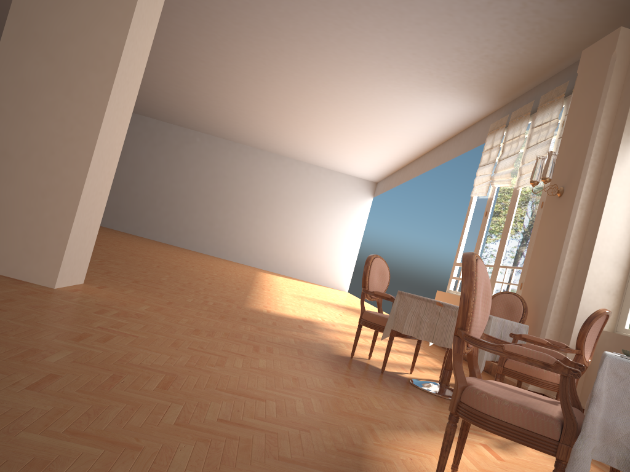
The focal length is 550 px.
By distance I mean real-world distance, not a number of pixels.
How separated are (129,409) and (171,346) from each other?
1.24 metres

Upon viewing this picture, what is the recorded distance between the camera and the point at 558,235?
493 cm

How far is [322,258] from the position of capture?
19052 millimetres

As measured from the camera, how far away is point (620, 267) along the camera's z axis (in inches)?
182

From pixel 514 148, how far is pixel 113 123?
5.51m

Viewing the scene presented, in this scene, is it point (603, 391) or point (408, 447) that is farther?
point (408, 447)

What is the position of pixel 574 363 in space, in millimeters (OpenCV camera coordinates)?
(1058, 492, 2220)

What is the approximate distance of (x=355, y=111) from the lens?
11454 millimetres

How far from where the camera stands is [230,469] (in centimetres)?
176

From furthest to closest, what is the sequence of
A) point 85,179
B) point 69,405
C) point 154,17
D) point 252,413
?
1. point 154,17
2. point 85,179
3. point 252,413
4. point 69,405

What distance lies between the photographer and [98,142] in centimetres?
425

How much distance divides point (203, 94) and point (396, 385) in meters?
11.1

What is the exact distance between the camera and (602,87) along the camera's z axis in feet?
16.0

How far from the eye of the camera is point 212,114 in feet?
50.8

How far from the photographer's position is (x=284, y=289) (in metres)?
11.5

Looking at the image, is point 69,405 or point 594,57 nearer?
point 69,405

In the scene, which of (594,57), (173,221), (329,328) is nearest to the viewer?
(594,57)

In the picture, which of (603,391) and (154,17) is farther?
(154,17)

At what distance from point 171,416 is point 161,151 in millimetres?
17606

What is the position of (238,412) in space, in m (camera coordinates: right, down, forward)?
(-0.33, 0.74, 2.38)

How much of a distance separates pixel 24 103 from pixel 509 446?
13.6 feet

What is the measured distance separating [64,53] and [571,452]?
4264 mm

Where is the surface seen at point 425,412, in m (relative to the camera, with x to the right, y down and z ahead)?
(0.68, 1.05, 3.37)
